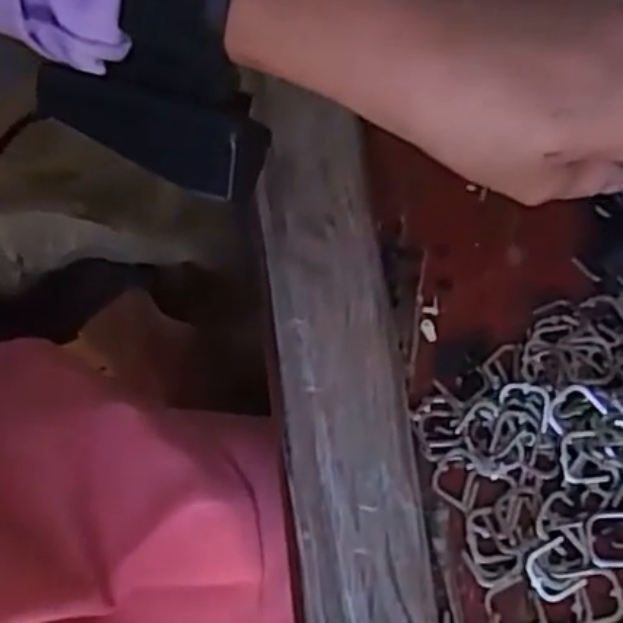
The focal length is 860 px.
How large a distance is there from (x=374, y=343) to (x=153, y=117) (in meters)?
0.10

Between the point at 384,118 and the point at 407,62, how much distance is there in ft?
0.07

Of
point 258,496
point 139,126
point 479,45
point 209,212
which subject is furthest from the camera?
point 209,212

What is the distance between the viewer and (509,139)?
0.25 metres

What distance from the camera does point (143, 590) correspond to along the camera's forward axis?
385 mm

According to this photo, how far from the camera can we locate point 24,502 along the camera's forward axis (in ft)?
1.19

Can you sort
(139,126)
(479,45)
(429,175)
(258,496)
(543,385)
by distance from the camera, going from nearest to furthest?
(479,45) → (139,126) → (543,385) → (429,175) → (258,496)

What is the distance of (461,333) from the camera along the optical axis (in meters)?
0.32

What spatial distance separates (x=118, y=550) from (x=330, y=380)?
140mm

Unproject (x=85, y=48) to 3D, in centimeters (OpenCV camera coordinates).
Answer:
(-6.2, -7.3, 24.6)

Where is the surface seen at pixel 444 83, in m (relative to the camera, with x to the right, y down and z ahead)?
(0.038, -0.064, 0.241)

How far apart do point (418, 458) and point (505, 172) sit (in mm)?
106

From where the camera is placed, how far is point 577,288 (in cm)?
32.8

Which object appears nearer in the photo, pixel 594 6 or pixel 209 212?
pixel 594 6

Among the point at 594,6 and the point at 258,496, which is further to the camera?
the point at 258,496

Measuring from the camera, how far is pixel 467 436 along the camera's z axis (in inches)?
11.87

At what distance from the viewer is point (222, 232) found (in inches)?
24.83

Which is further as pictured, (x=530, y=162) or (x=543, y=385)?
(x=543, y=385)

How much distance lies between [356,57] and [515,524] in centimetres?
16.4

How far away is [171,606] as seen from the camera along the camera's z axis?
389mm

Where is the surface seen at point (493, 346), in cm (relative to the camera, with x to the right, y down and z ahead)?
(6.8, 1.3, 31.6)

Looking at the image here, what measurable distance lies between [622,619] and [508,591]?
0.130 ft

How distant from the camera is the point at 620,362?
31.1cm
